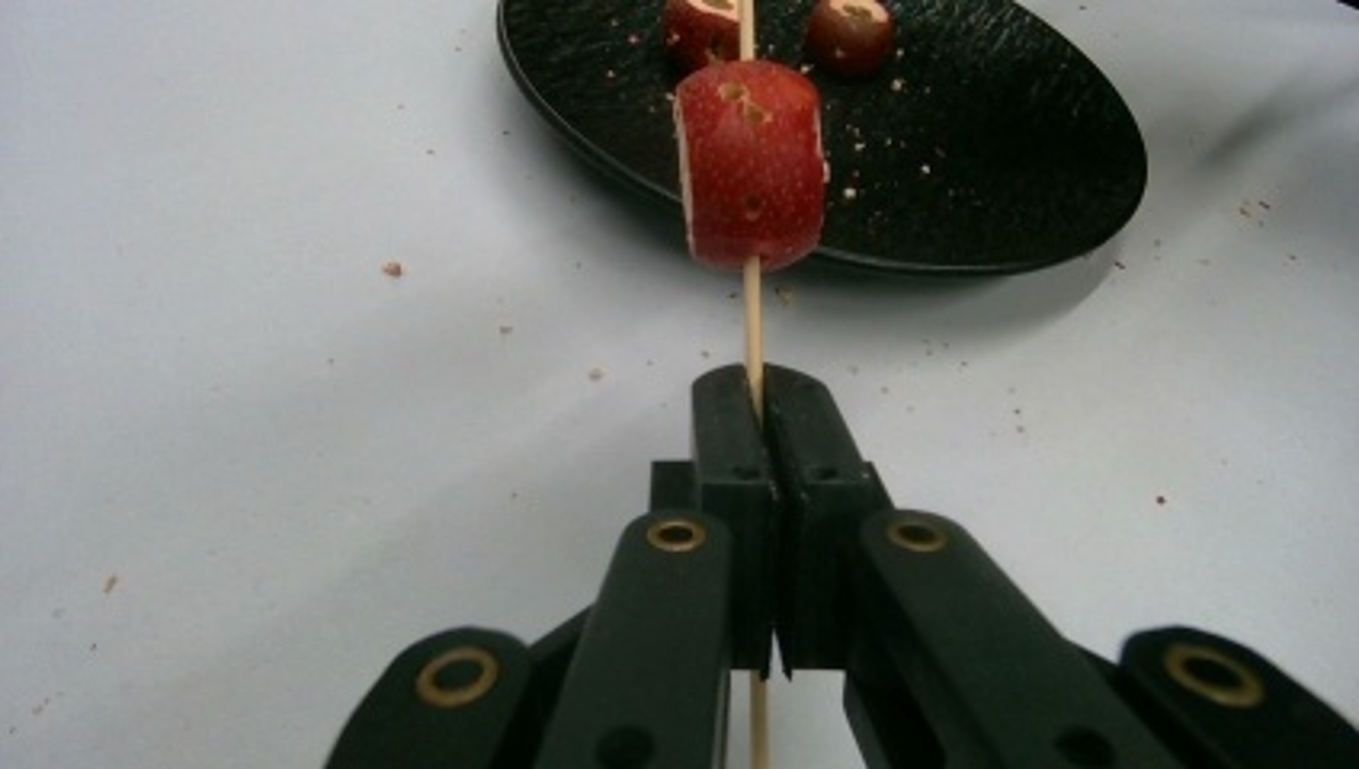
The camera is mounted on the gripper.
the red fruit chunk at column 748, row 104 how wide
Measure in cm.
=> 1.8 cm wide.
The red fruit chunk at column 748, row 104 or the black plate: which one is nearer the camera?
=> The red fruit chunk is closer to the camera.
